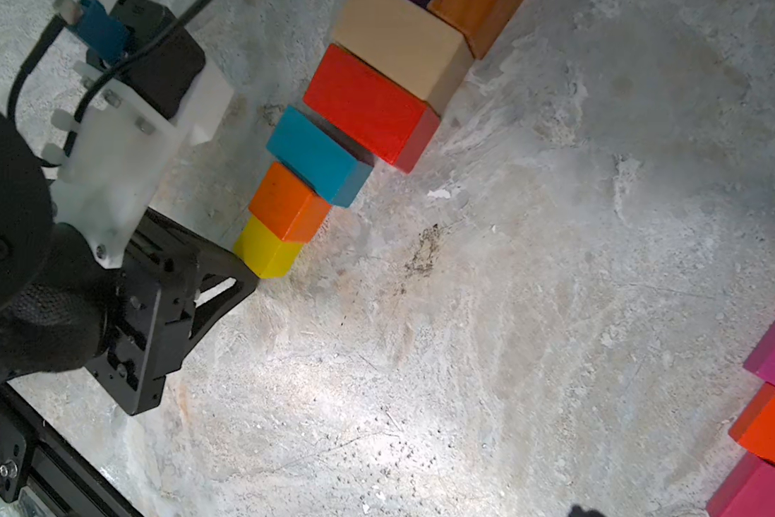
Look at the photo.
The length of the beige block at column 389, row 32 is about 6.4 cm.
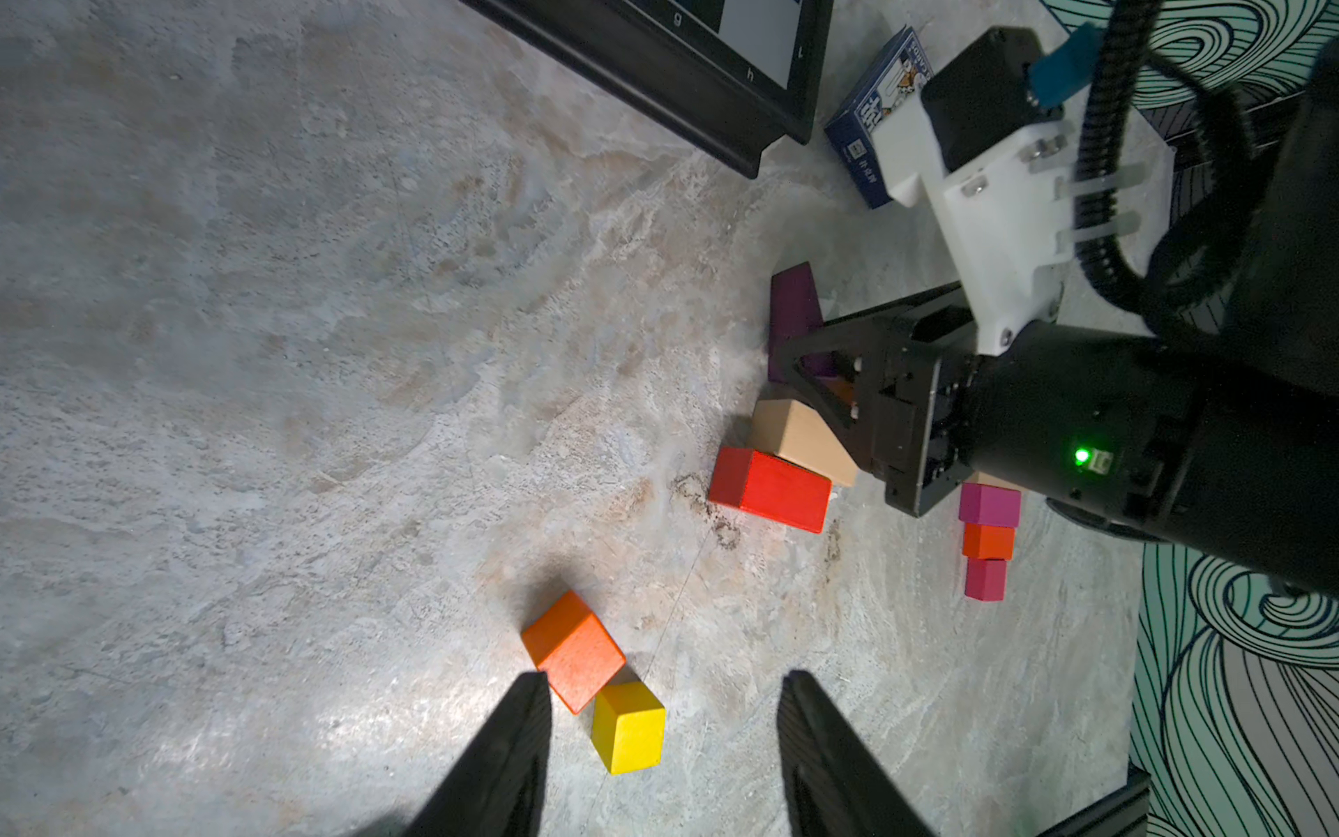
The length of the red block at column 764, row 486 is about 6.5 cm.
